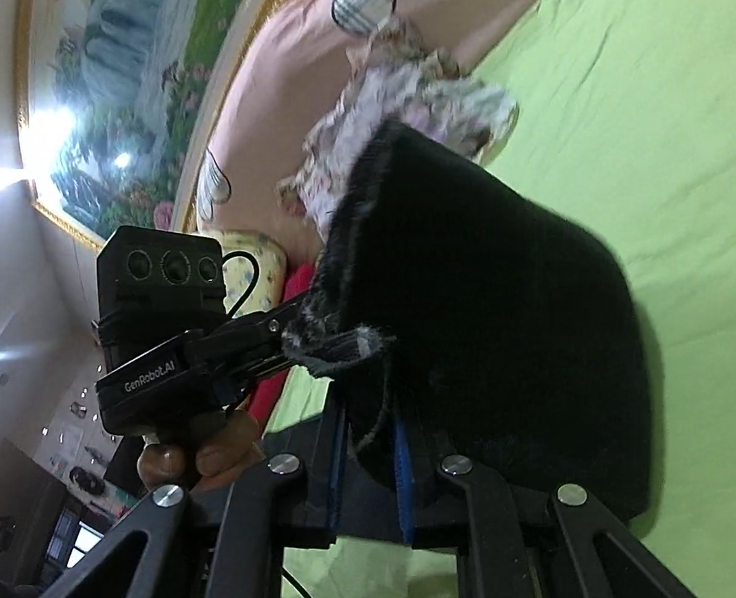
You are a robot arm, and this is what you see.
Point to a crumpled floral cloth, then give the depth in mm. Format: JSON
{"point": [401, 90], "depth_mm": 482}
Compare the depth of the point at 460,37 and the point at 530,139; which is closer to the camera? Format: JSON
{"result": "point at 530,139"}
